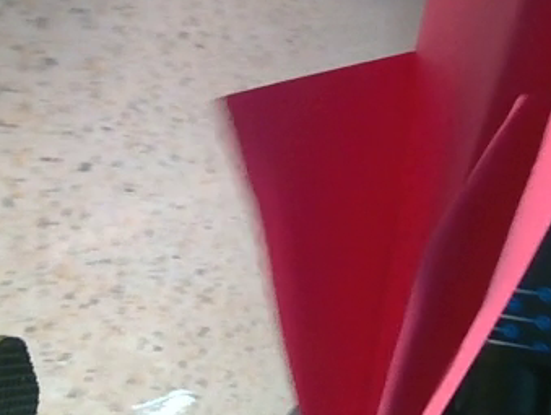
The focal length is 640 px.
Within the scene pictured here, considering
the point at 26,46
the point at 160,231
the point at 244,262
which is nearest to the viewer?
the point at 26,46

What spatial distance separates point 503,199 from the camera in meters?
0.10

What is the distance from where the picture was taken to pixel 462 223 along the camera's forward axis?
0.334 ft

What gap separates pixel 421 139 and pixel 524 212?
2.7 cm

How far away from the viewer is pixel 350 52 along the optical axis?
1.378 feet

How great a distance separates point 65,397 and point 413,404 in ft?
0.47

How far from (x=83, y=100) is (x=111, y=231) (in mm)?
48

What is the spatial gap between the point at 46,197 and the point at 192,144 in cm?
7.9

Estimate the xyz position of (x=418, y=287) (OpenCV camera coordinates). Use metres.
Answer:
(0.024, 0.013, 0.107)

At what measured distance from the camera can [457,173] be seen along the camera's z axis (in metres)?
0.10

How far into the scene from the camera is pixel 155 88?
0.782 ft

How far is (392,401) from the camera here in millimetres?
114

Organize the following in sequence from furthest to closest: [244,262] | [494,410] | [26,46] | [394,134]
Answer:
1. [494,410]
2. [244,262]
3. [26,46]
4. [394,134]

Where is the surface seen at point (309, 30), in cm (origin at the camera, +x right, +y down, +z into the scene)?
(2.0, -10.2, 35.5)

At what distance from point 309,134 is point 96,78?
0.11 meters

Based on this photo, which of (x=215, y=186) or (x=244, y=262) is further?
(x=244, y=262)

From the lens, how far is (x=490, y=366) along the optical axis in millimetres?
458

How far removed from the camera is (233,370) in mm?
323

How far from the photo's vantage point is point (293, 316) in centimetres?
11.6

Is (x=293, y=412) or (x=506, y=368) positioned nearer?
(x=293, y=412)

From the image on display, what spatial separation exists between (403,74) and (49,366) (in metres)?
0.15

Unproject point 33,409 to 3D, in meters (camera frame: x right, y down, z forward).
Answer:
(-0.036, 0.030, 0.101)

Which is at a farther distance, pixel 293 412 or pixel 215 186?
pixel 293 412
